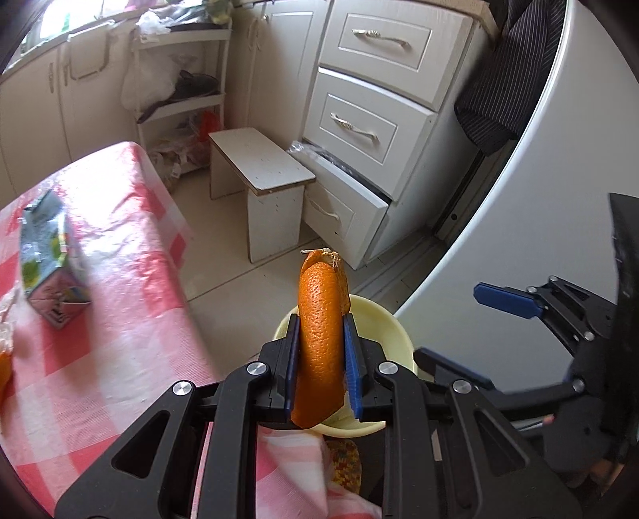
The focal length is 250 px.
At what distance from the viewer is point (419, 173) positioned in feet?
1.605

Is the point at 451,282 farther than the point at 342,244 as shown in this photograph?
No

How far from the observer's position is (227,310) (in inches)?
23.34

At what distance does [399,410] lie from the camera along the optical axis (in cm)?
5.7

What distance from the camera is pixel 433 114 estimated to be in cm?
36.6

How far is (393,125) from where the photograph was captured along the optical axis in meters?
0.431

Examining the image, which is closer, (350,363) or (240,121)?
(350,363)

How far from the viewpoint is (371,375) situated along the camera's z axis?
0.253 ft

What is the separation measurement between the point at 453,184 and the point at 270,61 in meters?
0.795

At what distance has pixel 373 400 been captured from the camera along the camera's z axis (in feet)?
0.217

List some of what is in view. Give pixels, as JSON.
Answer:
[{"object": "yellow bin", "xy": [383, 331]}]

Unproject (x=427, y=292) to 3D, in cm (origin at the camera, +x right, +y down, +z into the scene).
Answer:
(14.3, 4.3, 29.8)

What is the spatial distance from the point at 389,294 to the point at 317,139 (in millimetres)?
515

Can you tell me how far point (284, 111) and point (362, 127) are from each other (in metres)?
0.291

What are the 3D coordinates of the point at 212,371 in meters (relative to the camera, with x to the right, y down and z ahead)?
(-0.060, 0.063, 0.120)

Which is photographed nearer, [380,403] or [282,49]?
[380,403]

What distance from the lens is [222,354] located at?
51.1 centimetres

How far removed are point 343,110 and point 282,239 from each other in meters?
0.403
